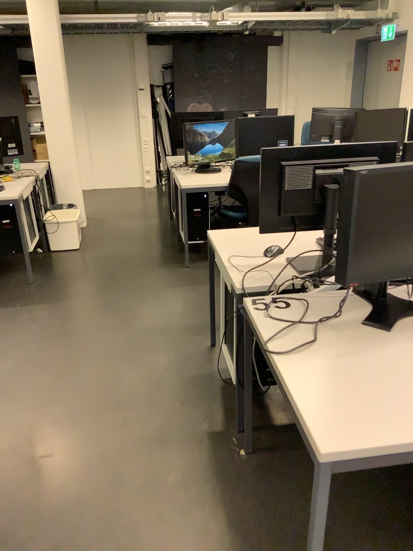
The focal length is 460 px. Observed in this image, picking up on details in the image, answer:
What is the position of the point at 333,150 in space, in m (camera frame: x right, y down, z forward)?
(0.52, -0.48, 1.85)

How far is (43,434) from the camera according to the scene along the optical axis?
2.11m

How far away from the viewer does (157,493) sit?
178 cm

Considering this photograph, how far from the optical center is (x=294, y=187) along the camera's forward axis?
6.16 ft

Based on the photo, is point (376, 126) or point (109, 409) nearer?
point (109, 409)

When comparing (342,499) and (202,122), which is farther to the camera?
(202,122)

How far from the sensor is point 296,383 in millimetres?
1227

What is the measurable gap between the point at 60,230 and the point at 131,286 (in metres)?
1.35

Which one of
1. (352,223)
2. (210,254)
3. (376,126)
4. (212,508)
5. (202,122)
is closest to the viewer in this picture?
(352,223)

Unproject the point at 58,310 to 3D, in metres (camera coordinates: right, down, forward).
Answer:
(-1.06, 0.29, 3.28)

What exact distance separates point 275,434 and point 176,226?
2.34 metres

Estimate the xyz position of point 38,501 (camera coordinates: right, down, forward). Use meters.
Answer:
(-0.64, 0.90, 1.76)

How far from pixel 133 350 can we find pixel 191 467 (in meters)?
1.00

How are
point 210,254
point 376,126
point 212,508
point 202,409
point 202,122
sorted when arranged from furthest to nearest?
1. point 376,126
2. point 202,122
3. point 210,254
4. point 202,409
5. point 212,508

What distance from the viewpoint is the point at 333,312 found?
1592mm

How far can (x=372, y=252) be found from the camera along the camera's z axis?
1433 mm

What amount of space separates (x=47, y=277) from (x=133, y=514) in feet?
8.34

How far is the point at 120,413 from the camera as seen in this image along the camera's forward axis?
2.23m

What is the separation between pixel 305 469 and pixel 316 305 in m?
0.74

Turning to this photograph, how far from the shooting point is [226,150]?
427 centimetres

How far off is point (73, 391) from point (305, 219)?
1.48 meters

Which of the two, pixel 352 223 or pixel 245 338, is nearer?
pixel 352 223

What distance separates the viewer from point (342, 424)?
3.53ft
